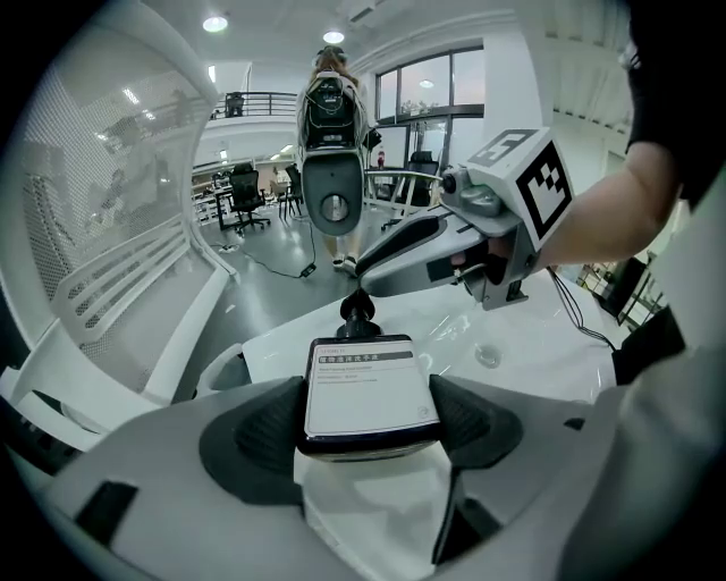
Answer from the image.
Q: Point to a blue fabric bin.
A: This photo doesn't show any blue fabric bin.
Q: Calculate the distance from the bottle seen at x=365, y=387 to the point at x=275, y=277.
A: roughly 1.5 m
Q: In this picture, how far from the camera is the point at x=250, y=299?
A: roughly 1.1 m
